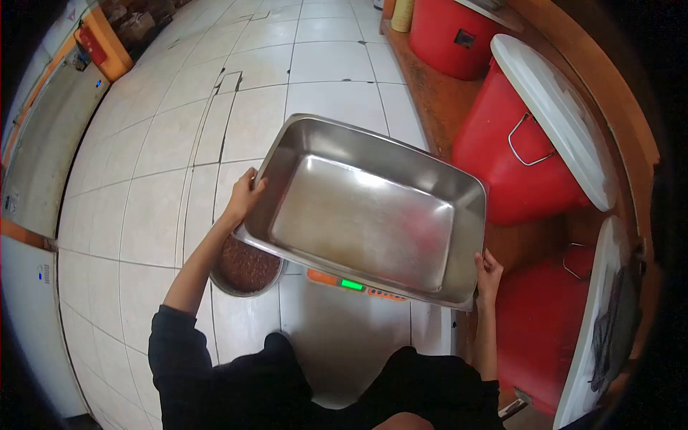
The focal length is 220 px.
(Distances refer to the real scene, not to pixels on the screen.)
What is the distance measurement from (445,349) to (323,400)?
1.363 feet

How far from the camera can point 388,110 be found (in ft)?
2.700

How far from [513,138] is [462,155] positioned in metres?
0.294

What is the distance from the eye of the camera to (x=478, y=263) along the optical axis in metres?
0.394

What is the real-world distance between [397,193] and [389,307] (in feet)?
1.099

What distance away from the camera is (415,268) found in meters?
0.537

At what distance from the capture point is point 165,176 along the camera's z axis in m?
0.720

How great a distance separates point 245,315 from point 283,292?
6.01 inches

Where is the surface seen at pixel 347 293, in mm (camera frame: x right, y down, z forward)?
(44, 222, 588)

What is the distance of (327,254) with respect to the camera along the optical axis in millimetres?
548

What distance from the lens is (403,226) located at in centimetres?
58.1

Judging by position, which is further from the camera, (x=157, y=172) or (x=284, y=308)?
(x=157, y=172)

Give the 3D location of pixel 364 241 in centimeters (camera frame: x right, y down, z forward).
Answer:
(8.5, 7.1, 56.3)

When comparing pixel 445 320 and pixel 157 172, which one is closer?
pixel 445 320

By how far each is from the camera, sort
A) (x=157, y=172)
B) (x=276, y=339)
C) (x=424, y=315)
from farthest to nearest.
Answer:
1. (x=157, y=172)
2. (x=424, y=315)
3. (x=276, y=339)

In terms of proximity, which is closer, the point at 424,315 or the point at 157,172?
the point at 424,315

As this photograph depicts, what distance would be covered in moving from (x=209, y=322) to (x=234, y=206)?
1.605 ft

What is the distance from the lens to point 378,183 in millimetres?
605

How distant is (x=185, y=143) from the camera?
2.508 feet

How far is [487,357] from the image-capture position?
0.282m

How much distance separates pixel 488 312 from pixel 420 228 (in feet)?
1.009

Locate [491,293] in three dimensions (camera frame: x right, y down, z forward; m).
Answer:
(0.316, 0.156, 0.330)

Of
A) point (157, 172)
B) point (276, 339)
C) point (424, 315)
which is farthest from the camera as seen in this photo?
point (157, 172)
